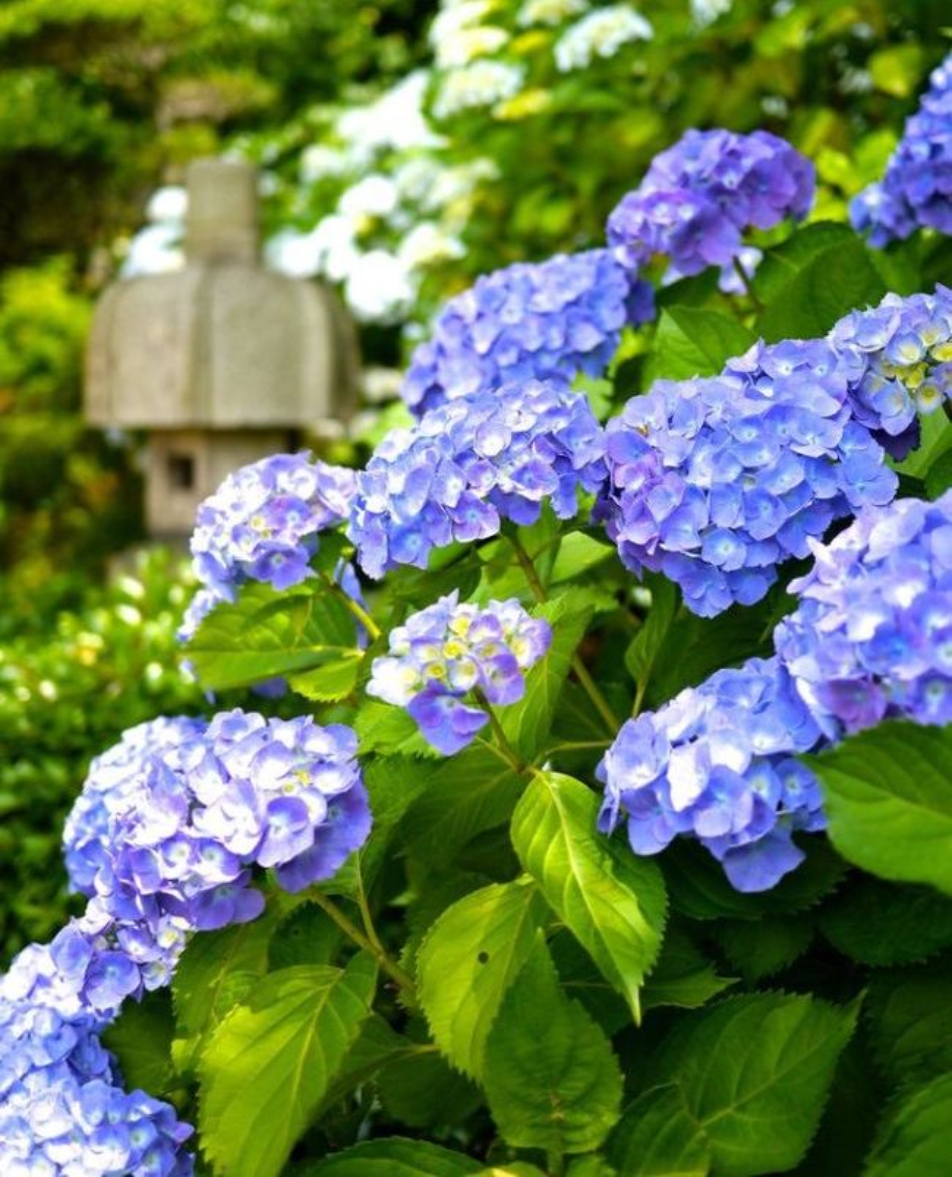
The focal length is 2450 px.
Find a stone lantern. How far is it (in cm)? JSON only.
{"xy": [217, 353], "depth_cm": 361.4}
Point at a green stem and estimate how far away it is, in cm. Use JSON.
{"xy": [574, 659], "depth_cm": 144.9}
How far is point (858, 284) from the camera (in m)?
1.639
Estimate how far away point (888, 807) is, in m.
1.192
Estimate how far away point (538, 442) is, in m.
1.443
